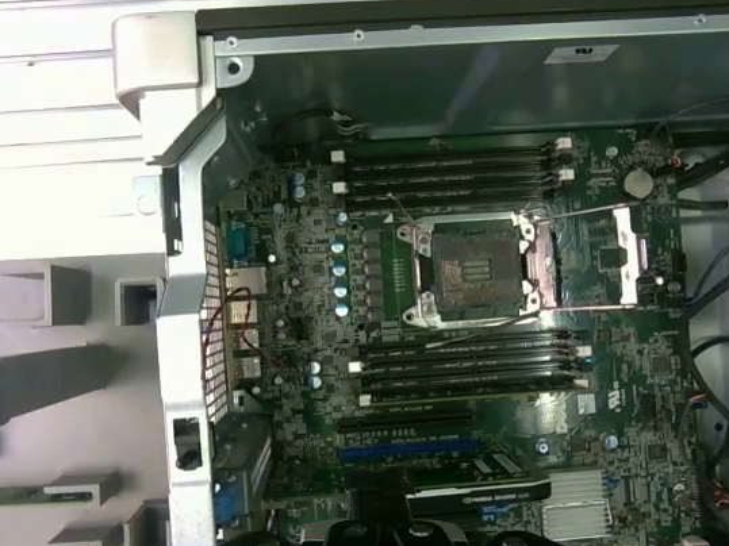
Operator: How far into the scene is the CPU socket seen at (480, 269), counting from the camera in centimetres?
Robot: 36.0 cm.
Operator: what is the distance from camera to pixel (336, 242) minus the distance to pixel (511, 18)
(in centimetres)
Robot: 13.4 cm.
Operator: Guess how far pixel (81, 288) is from the lens. (in centimetres)
Robot: 35.6 cm.
Operator: What is the depth value of pixel (564, 46) in centimetres?
Robot: 24.9 cm.
Operator: Distance, the CPU socket seen at (480, 269) to pixel (639, 516) in centimetres?
Robot: 19.9 cm.
Operator: How far away from the viewer does pixel (575, 377) sit in centimetres?
Robot: 35.2 cm.
Operator: Based on this photo, what's the distance between pixel (336, 242) and pixel (511, 18) in centimetres?
Robot: 17.5 cm.
